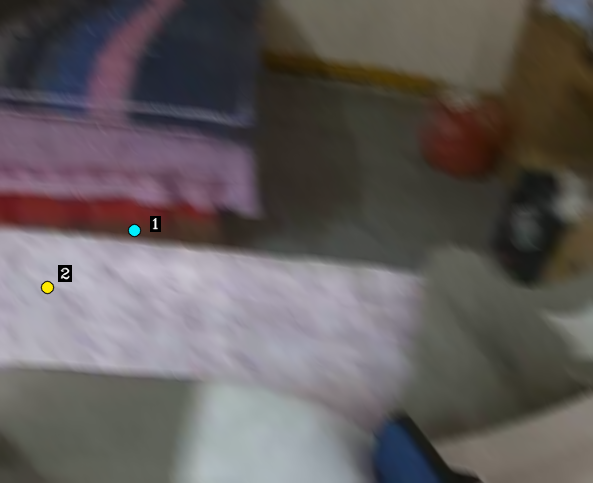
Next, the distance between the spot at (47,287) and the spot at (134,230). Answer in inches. 37.9 in
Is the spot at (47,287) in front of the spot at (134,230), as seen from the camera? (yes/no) yes
